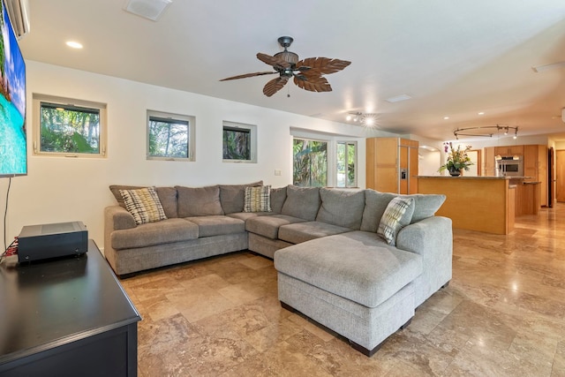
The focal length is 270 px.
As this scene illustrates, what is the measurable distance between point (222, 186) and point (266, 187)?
2.22ft

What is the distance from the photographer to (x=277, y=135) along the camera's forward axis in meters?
5.49

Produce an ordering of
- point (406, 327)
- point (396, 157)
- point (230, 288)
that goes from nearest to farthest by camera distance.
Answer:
point (406, 327) < point (230, 288) < point (396, 157)

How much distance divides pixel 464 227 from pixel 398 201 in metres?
3.84

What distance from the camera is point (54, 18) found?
89.6 inches

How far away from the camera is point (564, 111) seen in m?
5.18

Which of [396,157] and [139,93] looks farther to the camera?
[396,157]

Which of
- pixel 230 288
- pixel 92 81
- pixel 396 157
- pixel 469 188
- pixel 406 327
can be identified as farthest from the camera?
pixel 396 157

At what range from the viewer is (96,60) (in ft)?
10.1

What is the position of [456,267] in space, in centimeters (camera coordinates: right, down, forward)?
(197, 90, 310)

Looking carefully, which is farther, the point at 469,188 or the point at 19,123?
the point at 469,188

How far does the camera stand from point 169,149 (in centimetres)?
423

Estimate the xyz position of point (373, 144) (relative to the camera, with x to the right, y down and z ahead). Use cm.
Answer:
(247, -119, 741)

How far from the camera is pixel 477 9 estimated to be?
6.92 feet

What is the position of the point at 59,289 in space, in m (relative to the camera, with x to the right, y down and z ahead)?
(-0.91, 0.41, 1.11)

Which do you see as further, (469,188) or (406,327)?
(469,188)

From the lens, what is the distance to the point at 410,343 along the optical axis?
1.73m

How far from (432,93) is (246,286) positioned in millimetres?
3954

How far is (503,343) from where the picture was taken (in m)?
1.72

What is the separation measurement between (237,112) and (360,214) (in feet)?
9.68

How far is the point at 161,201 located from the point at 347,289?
9.19 ft

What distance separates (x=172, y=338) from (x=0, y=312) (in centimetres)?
108

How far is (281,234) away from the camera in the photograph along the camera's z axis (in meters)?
3.18
